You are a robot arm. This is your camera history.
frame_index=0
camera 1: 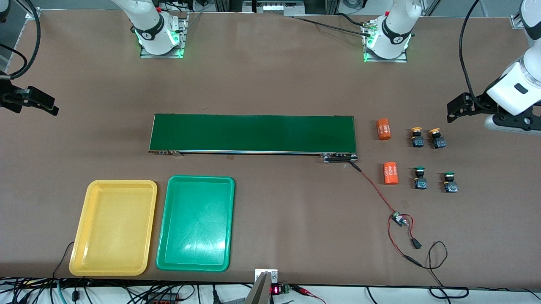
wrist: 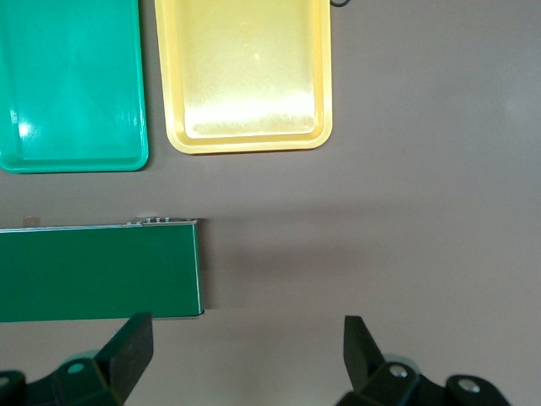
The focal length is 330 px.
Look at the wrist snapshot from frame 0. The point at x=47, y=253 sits 19.8 in from the camera.
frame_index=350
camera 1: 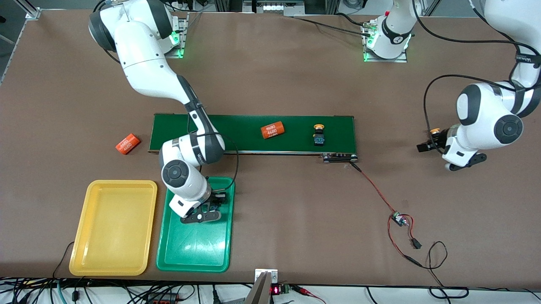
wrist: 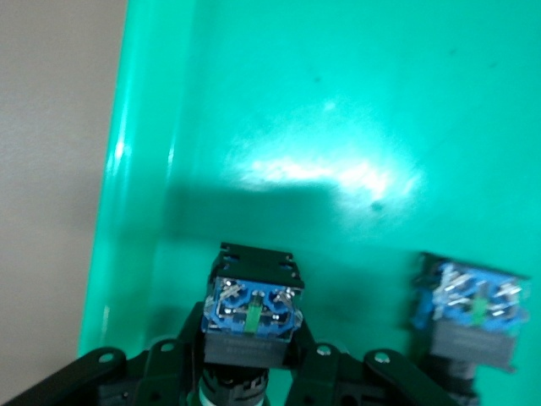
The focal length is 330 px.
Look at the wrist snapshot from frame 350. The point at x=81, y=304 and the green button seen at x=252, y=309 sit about 4.3 in from each other.
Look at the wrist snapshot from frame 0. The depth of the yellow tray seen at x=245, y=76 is 20.9 in.
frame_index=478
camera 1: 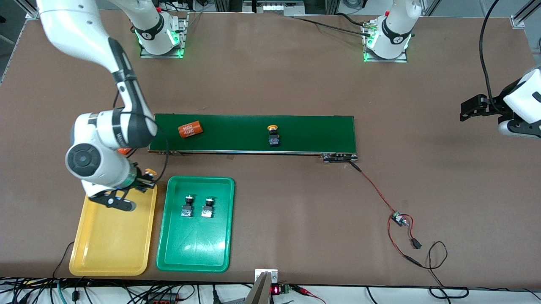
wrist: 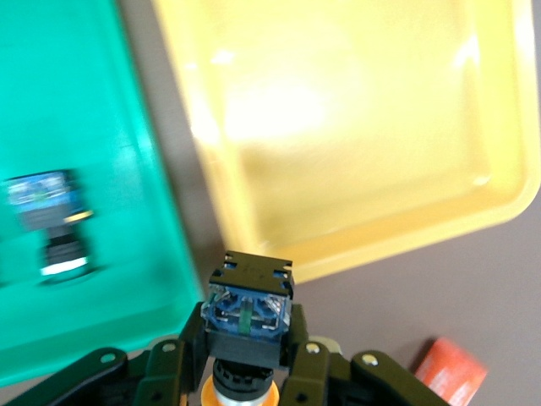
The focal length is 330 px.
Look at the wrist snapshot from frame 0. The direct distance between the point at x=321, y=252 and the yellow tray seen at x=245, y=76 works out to 12.7 in.
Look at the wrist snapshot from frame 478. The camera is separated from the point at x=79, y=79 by 9.5 in.
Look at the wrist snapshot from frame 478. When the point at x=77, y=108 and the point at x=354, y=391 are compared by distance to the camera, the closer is the point at x=354, y=391.
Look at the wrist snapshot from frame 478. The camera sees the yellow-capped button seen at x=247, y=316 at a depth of 5.3 in.
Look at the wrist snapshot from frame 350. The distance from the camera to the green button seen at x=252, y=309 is 4.6 in.
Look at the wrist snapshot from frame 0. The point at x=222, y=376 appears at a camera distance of 24.1 in.
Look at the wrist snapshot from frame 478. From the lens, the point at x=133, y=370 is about 4.4 in away.
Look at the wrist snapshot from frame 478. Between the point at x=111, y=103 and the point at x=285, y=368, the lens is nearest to the point at x=285, y=368.
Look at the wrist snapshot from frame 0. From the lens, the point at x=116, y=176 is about 21.9 in away.
